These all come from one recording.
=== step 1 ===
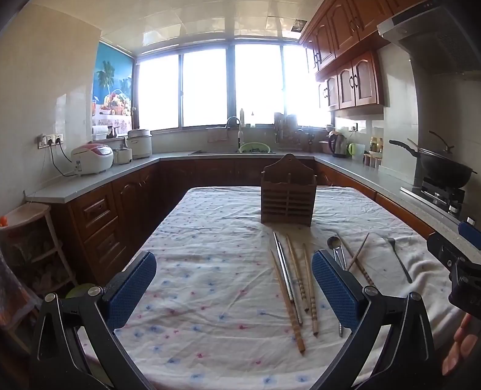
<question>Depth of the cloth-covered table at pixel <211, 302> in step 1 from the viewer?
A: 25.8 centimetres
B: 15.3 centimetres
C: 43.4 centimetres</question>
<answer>A</answer>
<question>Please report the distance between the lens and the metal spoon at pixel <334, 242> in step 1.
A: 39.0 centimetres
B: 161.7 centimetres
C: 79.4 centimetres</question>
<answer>A</answer>
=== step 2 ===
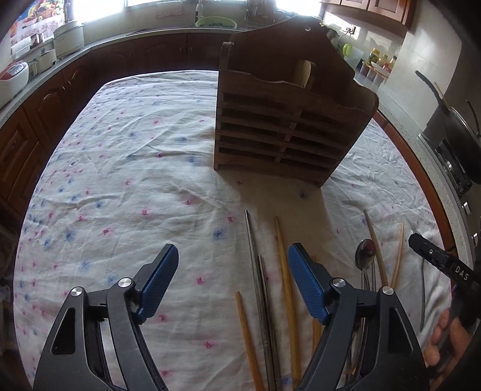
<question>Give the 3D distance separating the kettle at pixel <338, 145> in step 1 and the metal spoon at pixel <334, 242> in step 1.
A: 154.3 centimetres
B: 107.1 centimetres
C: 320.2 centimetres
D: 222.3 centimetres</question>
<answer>A</answer>
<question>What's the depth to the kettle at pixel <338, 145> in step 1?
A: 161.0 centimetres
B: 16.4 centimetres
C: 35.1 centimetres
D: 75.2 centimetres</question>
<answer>A</answer>
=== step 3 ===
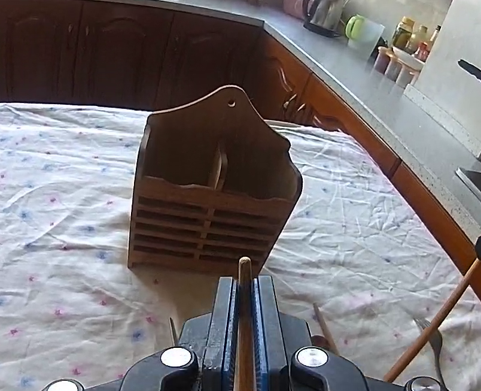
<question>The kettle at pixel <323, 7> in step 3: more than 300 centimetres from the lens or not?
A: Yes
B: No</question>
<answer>B</answer>
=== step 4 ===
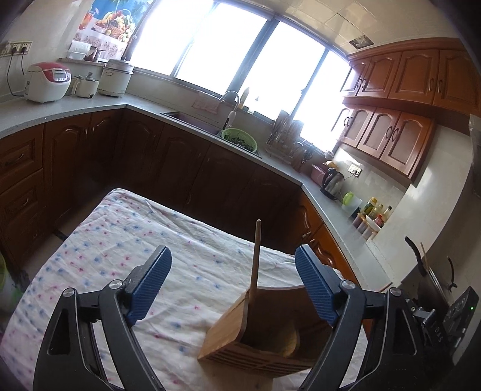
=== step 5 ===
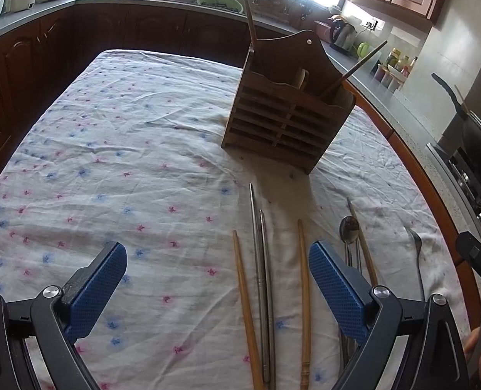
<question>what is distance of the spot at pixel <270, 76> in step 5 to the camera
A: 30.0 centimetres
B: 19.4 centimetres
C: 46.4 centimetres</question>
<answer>A</answer>
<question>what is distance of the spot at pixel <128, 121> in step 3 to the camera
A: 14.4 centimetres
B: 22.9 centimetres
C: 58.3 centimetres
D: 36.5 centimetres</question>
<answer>C</answer>
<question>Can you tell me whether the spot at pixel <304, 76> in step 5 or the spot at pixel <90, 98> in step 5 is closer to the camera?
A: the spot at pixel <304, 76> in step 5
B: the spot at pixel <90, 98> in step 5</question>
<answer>A</answer>
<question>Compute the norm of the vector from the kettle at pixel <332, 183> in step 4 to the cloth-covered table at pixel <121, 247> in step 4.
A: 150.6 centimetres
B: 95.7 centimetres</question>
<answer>A</answer>
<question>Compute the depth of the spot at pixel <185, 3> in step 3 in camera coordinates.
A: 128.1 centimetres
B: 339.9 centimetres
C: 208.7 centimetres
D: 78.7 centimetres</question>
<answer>A</answer>
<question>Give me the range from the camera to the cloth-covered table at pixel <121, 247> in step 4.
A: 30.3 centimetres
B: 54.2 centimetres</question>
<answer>A</answer>
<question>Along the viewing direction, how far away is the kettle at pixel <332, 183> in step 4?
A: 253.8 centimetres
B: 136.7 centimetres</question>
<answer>B</answer>
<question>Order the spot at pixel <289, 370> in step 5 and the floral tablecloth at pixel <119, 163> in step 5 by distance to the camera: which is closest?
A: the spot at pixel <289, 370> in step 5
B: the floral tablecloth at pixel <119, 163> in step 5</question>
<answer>A</answer>
